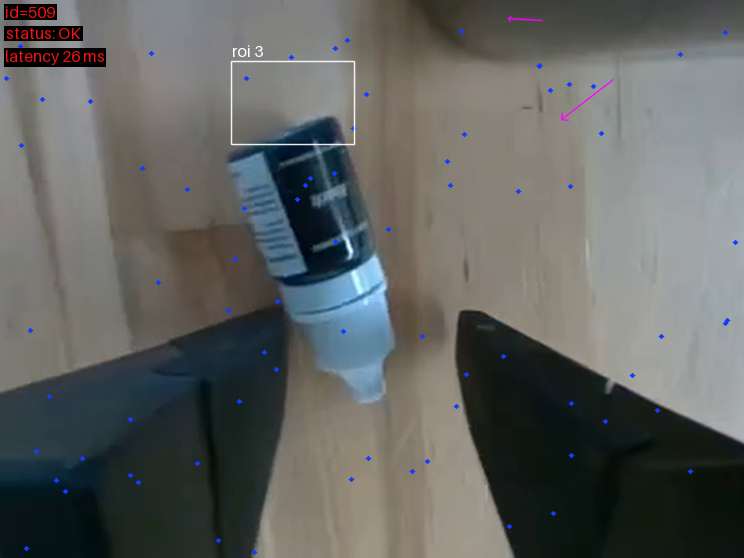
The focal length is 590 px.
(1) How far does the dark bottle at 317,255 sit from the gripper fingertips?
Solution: 0.025 meters
